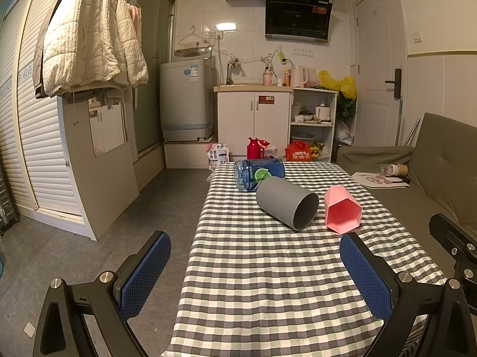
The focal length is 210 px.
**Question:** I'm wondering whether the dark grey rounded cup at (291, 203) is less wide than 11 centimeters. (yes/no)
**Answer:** yes

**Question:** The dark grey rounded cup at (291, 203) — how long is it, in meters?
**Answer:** about 0.118 meters

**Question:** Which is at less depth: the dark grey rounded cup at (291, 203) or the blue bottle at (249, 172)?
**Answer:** the dark grey rounded cup

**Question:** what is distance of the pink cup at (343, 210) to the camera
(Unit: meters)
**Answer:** about 0.341 meters

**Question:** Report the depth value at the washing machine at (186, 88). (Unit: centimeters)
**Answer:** about 173.3 centimeters

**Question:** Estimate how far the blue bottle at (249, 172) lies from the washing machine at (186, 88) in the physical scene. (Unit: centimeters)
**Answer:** about 163.1 centimeters

